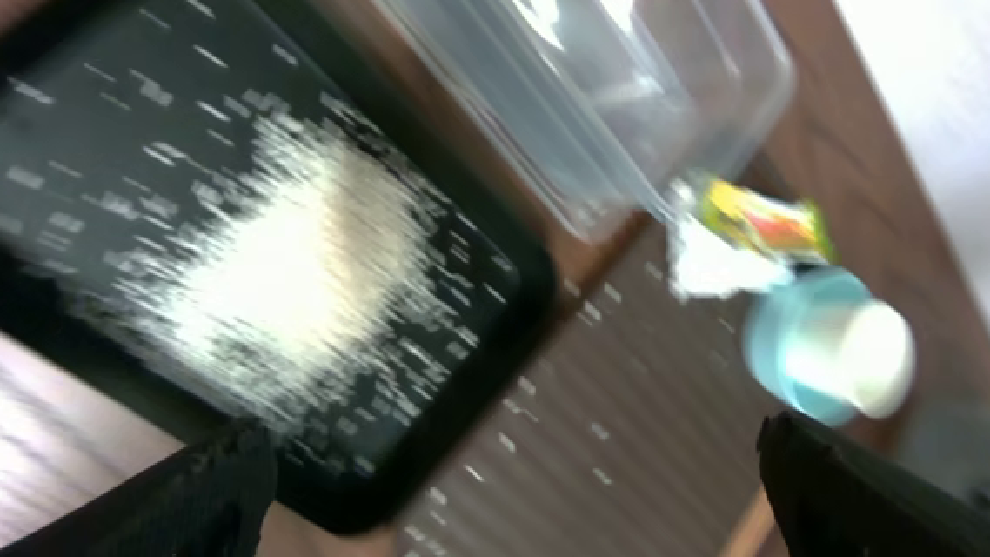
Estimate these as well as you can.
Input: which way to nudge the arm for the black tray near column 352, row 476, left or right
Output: Hmm, left.
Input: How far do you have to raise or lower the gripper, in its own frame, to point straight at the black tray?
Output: 0.19 m down in the wrist view.
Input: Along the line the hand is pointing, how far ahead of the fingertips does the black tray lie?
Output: About 0.16 m.
